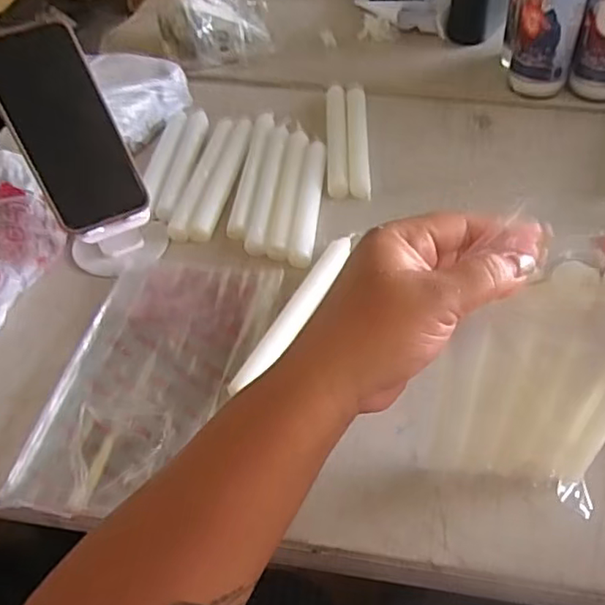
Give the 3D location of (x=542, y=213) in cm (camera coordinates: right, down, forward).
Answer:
(25.1, -8.9, 60.3)

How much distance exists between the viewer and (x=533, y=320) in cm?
28.2

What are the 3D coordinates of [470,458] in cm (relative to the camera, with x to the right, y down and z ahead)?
(11.9, 11.0, 38.8)

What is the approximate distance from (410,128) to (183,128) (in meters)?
0.271

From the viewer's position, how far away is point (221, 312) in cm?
55.6

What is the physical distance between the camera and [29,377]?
52.5 cm

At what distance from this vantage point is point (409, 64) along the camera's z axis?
867 mm

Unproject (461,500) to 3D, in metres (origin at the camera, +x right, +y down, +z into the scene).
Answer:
(0.117, 0.145, 0.399)

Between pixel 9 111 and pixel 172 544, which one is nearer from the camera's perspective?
pixel 172 544

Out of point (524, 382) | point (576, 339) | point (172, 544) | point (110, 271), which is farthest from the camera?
point (110, 271)

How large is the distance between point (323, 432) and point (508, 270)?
10.8 centimetres

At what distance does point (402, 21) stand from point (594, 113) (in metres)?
0.344

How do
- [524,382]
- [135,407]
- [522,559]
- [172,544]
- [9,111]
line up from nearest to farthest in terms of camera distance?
[172,544] → [524,382] → [522,559] → [135,407] → [9,111]

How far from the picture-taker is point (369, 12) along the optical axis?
0.958 meters

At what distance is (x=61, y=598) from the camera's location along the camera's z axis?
10.13 inches

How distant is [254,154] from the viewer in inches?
27.73

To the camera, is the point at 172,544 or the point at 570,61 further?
the point at 570,61

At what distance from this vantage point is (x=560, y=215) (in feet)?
1.957

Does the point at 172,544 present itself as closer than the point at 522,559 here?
Yes

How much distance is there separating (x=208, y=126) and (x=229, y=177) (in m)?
0.113

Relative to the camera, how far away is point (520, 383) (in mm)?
318

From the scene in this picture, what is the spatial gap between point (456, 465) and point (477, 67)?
24.80 inches

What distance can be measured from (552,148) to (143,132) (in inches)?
19.05
